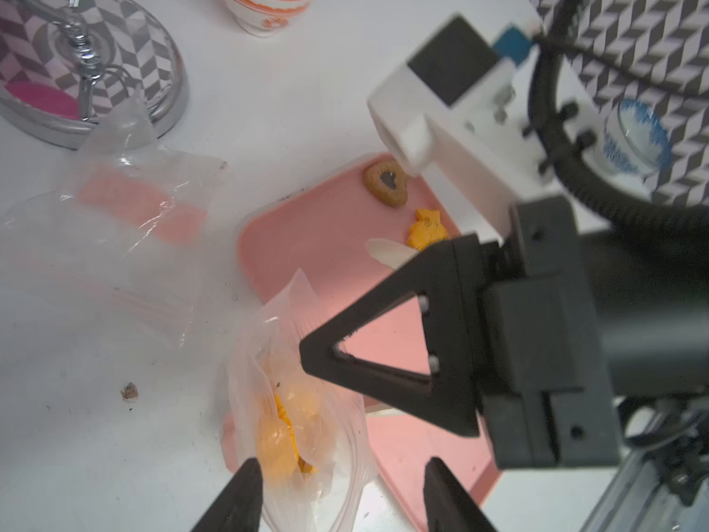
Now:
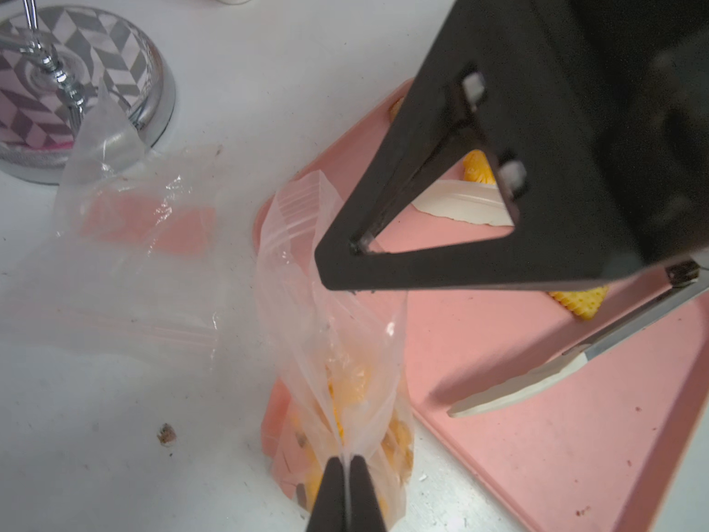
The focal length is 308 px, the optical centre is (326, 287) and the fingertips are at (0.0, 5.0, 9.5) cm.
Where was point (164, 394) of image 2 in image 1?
[132, 355]
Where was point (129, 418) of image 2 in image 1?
[96, 371]
